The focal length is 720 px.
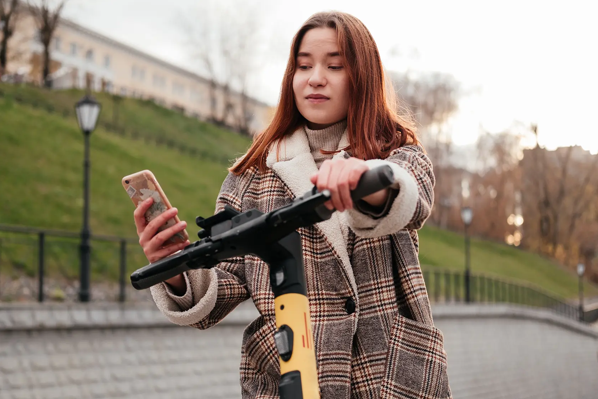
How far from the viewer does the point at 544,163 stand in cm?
4787

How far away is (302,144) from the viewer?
219 cm

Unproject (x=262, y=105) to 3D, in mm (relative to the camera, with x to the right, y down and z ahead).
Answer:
(-3957, -10256, 79093)

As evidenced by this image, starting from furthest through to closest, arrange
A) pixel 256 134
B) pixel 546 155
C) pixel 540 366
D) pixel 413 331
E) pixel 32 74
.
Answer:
pixel 546 155
pixel 32 74
pixel 540 366
pixel 256 134
pixel 413 331

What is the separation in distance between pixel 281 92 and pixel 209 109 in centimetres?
6775

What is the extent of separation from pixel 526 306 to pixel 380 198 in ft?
82.9

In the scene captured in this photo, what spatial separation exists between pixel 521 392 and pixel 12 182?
15.3 meters

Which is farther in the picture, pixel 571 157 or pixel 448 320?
pixel 571 157

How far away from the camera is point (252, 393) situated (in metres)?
2.00

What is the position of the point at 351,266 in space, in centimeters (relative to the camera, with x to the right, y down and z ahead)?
(15, 18, 197)

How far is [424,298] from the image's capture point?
195 cm

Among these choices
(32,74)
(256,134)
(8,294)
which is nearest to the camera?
(256,134)

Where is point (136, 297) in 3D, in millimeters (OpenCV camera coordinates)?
(-2776, 1672, 12247)

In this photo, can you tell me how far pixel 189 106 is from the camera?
72109 millimetres

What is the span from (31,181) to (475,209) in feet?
108

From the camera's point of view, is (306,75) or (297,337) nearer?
(297,337)

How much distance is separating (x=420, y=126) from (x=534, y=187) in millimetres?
47572

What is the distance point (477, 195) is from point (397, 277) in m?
44.5

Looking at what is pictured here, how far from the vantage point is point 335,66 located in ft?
7.05

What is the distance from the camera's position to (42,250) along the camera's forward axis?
970 cm

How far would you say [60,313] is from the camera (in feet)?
30.5

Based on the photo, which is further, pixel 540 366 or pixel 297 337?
pixel 540 366

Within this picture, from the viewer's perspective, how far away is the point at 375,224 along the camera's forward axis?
168 cm
